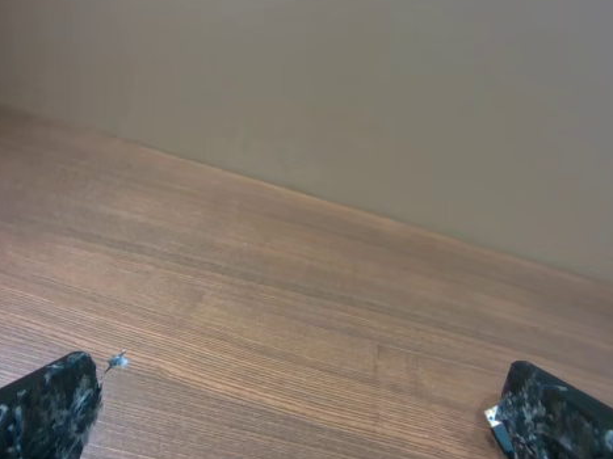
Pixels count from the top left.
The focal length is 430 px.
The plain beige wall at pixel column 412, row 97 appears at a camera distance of 22 in.
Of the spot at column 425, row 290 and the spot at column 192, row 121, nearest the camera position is the spot at column 425, row 290.
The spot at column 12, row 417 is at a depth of 3 in.
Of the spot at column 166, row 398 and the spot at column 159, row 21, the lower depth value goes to the spot at column 166, row 398.
